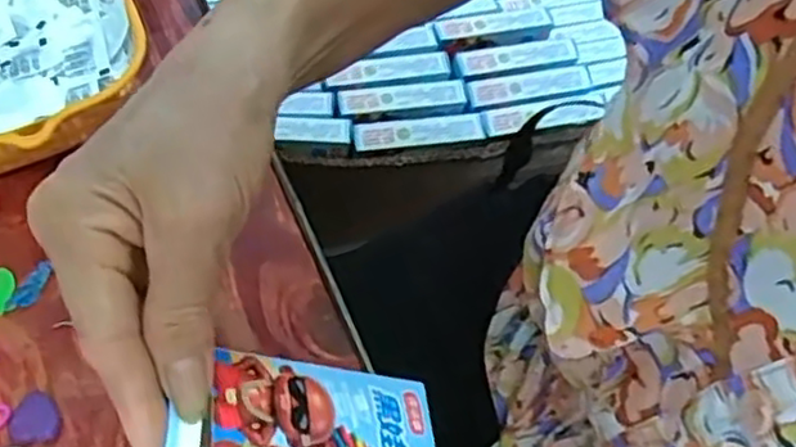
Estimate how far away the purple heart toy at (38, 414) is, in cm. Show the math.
Edge pixels: (8, 421), (62, 421)
True size ~ 2.4 cm
Apparent size = 62 - 8 = 54 px
Focal length ~ 810 px
Distance from the camera = focal length * true size / apparent size = 810 * 2.4 / 54 = 36.0 cm
